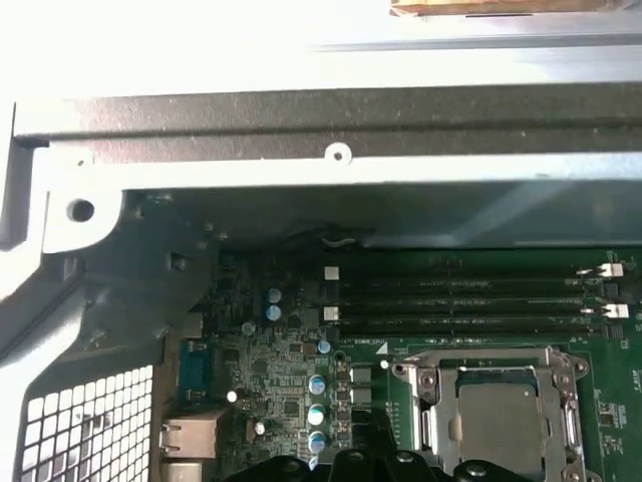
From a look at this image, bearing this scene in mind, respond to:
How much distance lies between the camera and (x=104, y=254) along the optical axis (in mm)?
94

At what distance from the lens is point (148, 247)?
116 mm

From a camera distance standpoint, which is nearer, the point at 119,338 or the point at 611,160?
the point at 611,160

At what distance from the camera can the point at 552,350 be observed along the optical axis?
20.4cm

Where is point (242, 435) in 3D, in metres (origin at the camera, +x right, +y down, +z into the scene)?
(-0.041, 0.099, 0.206)

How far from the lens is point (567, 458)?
0.634 ft

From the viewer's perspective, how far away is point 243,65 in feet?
0.860

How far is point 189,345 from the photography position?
210 mm

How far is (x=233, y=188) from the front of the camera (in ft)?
0.250

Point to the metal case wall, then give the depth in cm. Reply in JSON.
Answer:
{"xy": [331, 121], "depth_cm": 7.4}

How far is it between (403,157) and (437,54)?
22.5cm

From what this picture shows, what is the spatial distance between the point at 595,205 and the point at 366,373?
0.126 metres

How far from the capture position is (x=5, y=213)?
75 millimetres

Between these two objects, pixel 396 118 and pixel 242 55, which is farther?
pixel 242 55

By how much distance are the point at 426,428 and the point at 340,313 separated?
0.071 meters

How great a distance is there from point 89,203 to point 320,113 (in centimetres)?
5.0

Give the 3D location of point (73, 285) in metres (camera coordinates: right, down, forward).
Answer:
(-0.055, 0.009, 0.088)

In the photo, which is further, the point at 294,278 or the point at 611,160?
the point at 294,278
